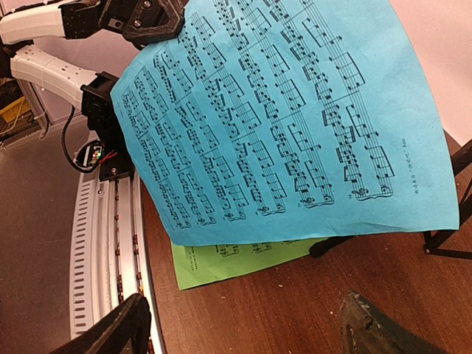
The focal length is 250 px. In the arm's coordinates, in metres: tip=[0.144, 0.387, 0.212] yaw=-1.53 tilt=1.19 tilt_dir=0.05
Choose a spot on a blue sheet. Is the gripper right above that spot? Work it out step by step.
Blue sheet: at (282, 122)
Going straight down, the gripper lands at: (250, 349)
Error right in the picture ≈ 0.026 m
Error up in the picture ≈ 0.109 m
Picture right, in the arm's axes = (cos(yaw), sin(yaw)) = (cos(-1.53), sin(-1.53)) = (0.041, -0.999)
Picture up, in the arm's axes = (-sin(yaw), cos(yaw)) = (0.999, 0.041)
Move = error right × picture right + error up × picture up = 0.026 × (0.041, -0.999) + 0.109 × (0.999, 0.041) = (0.110, -0.022) m
New position = tip + move = (0.144, 0.387) + (0.110, -0.022) = (0.254, 0.365) m
Length of the move = √(0.110² + (-0.022)²) = 0.112 m
Lined up (within 0.02 m)? 0.112 ≥ 0.02, so no
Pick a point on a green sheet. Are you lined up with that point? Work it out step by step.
Green sheet: at (205, 265)
Going straight down, the gripper lands at: (250, 349)
Error right in the picture ≈ -0.056 m
Error up in the picture ≈ 0.108 m
Picture right, in the arm's axes = (cos(yaw), sin(yaw)) = (cos(-1.53), sin(-1.53)) = (0.041, -0.999)
Picture up, in the arm's axes = (-sin(yaw), cos(yaw)) = (0.999, 0.041)
Move = error right × picture right + error up × picture up = -0.056 × (0.041, -0.999) + 0.108 × (0.999, 0.041) = (0.106, 0.060) m
New position = tip + move = (0.144, 0.387) + (0.106, 0.060) = (0.250, 0.447) m
Length of the move = √(0.106² + 0.060²) = 0.122 m
Lined up (within 0.02 m)? 0.122 ≥ 0.02, so no
